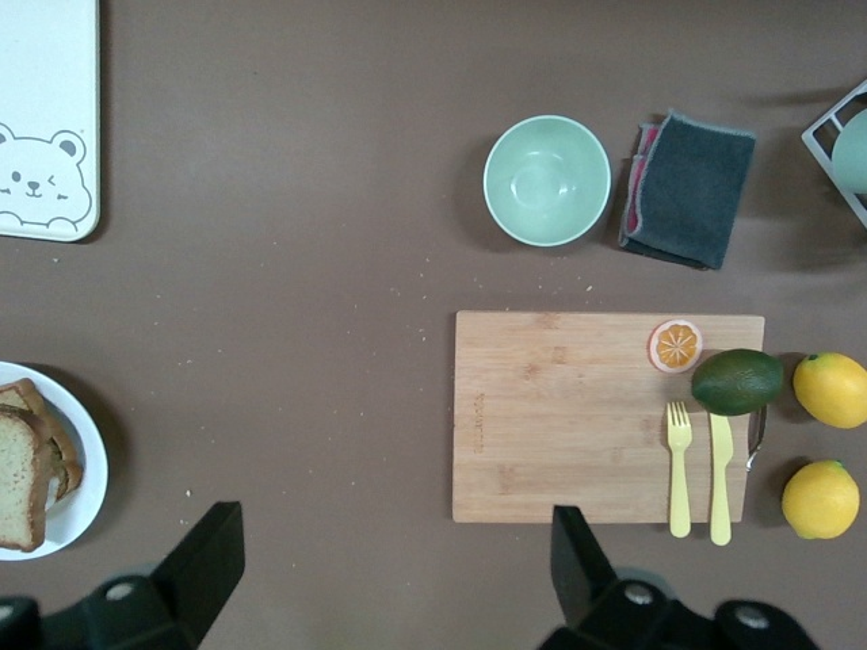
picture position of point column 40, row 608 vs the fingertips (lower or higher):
lower
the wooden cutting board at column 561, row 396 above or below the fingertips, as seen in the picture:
above
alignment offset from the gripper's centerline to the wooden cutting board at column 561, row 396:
14.8 cm right, 6.0 cm down
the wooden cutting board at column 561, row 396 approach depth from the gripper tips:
39.2 cm
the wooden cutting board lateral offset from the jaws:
14.8 cm right
